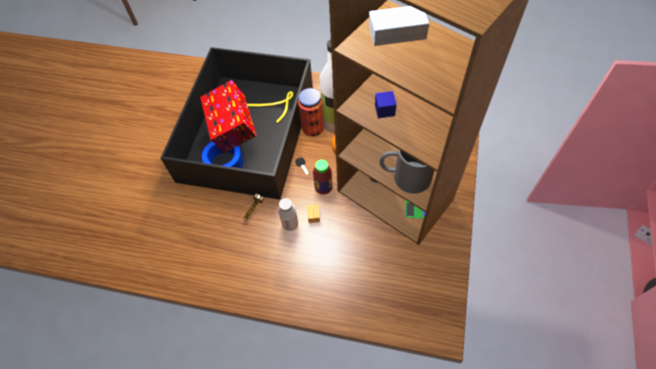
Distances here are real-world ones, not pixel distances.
As the crow flies, the point at (504, 322) to the point at (385, 318) is 3.2 ft.
The camera is separated from the jar @ (311, 112) by 4.2 ft.
The depth gap between the block @ (397, 26) and the farther bottle @ (288, 215) is 1.1 ft.
Judging by eye, the point at (385, 318) is 3.6 ft from the camera.
The segment joining the bottle @ (288, 215) and the point at (258, 105) has a length of 1.4 ft.
The depth of the box @ (228, 116) is 4.2 ft.
Relative to the camera, the point at (353, 77) sits at a depth of 3.2 ft.
